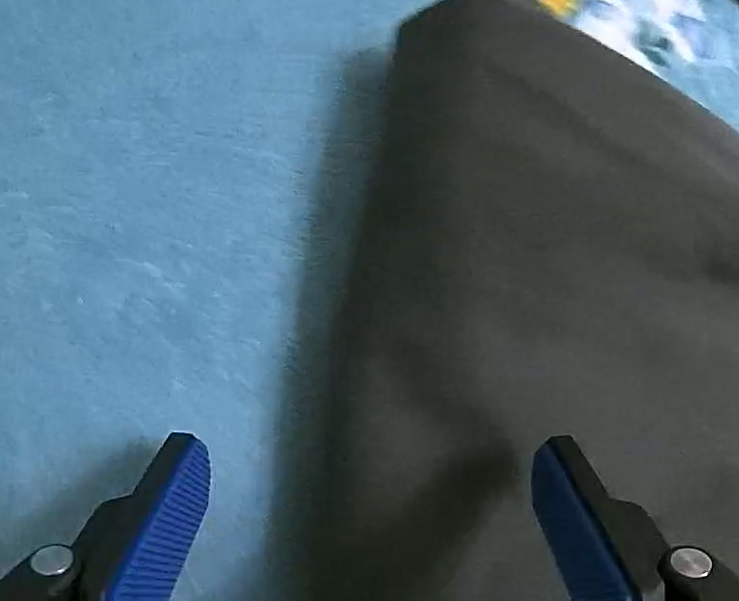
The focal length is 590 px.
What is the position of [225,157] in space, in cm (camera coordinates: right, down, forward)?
(-3.4, -3.4, 13.7)

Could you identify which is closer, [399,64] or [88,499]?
[88,499]

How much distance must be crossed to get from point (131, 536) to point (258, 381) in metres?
0.061

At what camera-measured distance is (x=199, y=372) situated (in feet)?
0.428

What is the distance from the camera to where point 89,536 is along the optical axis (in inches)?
3.08

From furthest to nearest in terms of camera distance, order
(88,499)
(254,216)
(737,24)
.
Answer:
1. (737,24)
2. (254,216)
3. (88,499)

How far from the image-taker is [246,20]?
0.462 feet

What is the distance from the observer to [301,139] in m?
0.147

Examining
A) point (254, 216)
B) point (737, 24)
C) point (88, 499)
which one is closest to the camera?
point (88, 499)

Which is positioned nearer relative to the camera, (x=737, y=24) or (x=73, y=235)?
(x=73, y=235)

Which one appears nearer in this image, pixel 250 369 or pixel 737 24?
pixel 250 369

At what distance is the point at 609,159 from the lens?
13.9 centimetres

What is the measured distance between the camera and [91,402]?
0.118 metres

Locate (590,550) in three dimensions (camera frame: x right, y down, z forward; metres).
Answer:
(0.035, 0.039, 0.083)

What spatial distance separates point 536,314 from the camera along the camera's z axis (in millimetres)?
135

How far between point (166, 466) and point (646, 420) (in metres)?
0.120

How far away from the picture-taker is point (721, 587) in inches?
2.54

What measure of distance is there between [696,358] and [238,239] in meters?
0.131

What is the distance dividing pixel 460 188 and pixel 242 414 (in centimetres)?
7.2

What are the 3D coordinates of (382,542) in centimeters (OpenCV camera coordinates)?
(0.3, 5.3, 12.2)

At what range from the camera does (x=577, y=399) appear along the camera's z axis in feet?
0.451

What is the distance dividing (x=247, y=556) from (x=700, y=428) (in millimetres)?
131

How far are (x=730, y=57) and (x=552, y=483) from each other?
0.294 m
